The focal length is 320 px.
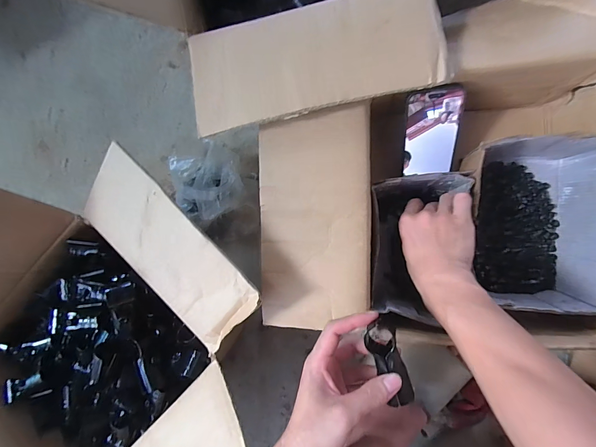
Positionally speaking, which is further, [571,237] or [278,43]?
[571,237]

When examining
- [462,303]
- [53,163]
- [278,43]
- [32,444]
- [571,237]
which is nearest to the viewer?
[462,303]

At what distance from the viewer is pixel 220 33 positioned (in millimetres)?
392

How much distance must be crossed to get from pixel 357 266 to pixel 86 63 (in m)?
0.613

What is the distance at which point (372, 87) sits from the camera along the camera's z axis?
1.144 ft

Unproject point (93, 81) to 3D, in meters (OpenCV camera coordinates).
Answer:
(-0.378, -0.261, 0.582)

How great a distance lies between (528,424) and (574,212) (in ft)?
1.043

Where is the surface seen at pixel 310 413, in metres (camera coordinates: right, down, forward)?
(0.012, 0.179, 0.297)

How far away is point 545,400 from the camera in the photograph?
23.6cm

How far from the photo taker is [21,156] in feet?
2.001

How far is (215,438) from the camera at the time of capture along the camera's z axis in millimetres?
369

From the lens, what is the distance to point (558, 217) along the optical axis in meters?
0.453

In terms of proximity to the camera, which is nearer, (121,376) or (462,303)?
(462,303)

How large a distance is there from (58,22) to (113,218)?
0.449 meters

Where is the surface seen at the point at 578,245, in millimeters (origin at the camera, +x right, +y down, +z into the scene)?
(372, 29, 418)

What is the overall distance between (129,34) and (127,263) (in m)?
0.420

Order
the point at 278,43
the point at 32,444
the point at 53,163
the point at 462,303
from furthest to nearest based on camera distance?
the point at 53,163
the point at 32,444
the point at 278,43
the point at 462,303

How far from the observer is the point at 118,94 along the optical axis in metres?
0.574

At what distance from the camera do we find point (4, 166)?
2.032 feet

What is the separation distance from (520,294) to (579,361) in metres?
0.134

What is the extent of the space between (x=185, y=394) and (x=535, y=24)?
644mm

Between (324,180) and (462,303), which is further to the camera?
(324,180)

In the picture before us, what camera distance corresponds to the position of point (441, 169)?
0.464 m
